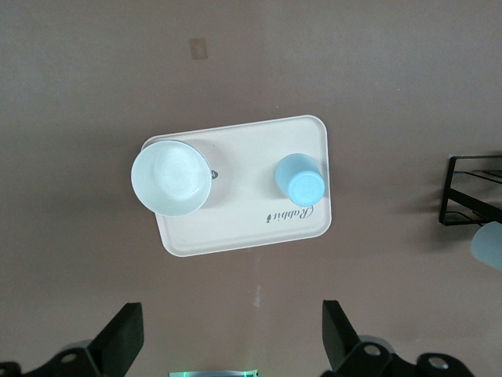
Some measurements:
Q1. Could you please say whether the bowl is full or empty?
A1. It's empty.

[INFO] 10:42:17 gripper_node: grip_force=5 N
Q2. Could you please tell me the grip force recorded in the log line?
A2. 5 N

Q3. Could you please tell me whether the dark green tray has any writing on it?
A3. The tray is actually white, and it does have writing on it.

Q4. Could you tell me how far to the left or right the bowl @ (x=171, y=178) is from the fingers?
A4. 13 centimetres left.

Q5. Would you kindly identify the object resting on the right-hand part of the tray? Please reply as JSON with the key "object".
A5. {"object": "cup"}

